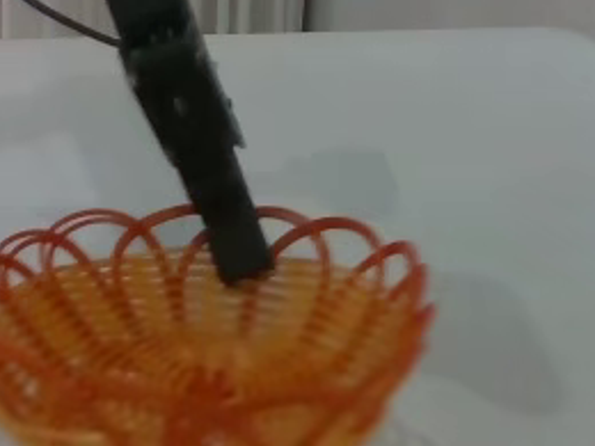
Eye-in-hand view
- For my depth test, please say which of point <99, 88> and point <282, 204> is the farther object.
= point <99, 88>
- For my depth test, please say which of point <554, 275> and point <143, 147> is the farther object.
= point <143, 147>
- For my depth test, please say which of point <376, 227> and point <342, 129> is the farther object.
= point <342, 129>
